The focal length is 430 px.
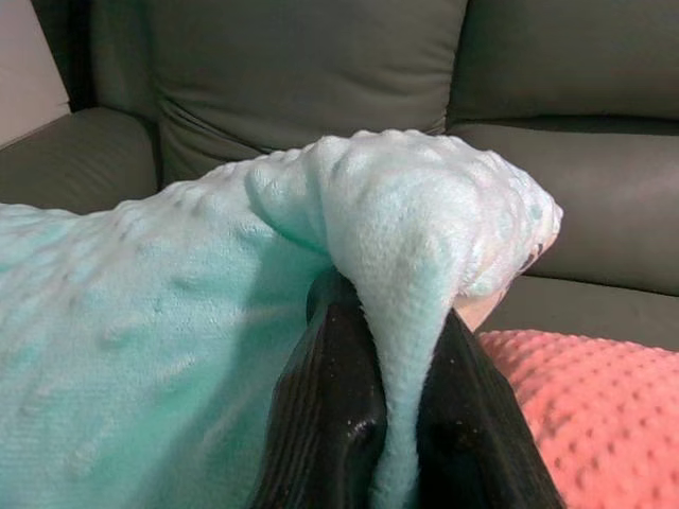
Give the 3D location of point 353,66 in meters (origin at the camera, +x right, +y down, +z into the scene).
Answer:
(0.023, -0.279, 0.643)

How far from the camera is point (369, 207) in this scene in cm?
7.7

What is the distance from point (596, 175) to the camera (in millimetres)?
666

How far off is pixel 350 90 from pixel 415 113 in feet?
0.380

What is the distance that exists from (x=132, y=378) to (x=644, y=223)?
76.1cm

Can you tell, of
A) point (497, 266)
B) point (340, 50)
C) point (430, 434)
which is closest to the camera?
point (430, 434)

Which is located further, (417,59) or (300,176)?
(417,59)

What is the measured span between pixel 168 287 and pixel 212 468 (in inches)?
1.82

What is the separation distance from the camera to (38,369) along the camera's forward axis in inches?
3.92

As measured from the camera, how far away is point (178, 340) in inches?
4.11

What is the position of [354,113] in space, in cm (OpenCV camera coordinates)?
(2.5, -21.8, 67.8)

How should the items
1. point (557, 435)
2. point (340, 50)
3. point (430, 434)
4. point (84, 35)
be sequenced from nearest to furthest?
1. point (430, 434)
2. point (557, 435)
3. point (340, 50)
4. point (84, 35)

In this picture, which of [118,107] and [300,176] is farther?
[118,107]

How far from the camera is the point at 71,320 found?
0.109 meters

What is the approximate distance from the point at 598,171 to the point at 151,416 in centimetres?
74.3

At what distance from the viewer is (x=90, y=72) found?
0.857m

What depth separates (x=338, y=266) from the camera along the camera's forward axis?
0.079 m

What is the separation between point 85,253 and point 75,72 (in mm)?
918

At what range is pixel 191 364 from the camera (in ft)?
0.334

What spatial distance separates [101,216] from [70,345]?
0.260 feet

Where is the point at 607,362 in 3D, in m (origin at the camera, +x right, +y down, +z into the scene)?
(0.278, 0.114, 0.443)

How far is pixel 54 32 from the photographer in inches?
31.73

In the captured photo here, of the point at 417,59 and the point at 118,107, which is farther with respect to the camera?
the point at 118,107
